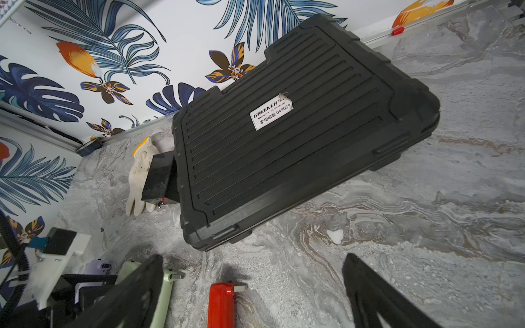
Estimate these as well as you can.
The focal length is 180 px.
<question>Give the two-axis move, ignoring depth, that centers the gripper on the black case at (363, 112).
A. left: 5 in; down: 1 in
B. right: 5 in; up: 1 in
C. left: 5 in; up: 1 in
D. right: 5 in; down: 1 in</question>
<answer>B.</answer>
<question>How far in front of the tool tip does the black case at (363, 112) sit along the approach axis, ignoring sideways offset?
A. 7 in
B. 20 in
C. 10 in
D. 14 in</question>
<answer>A.</answer>
